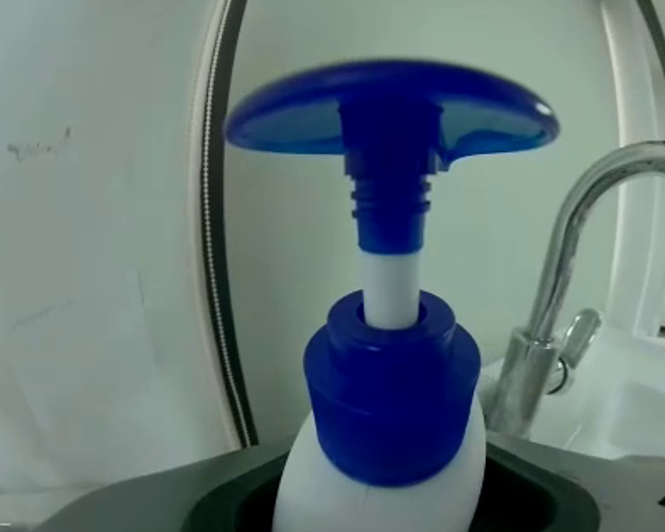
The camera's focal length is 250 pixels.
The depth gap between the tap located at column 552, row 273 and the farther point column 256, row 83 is 10.9 cm.
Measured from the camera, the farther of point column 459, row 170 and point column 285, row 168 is point column 459, row 170.
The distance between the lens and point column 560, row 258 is 14.3 cm.
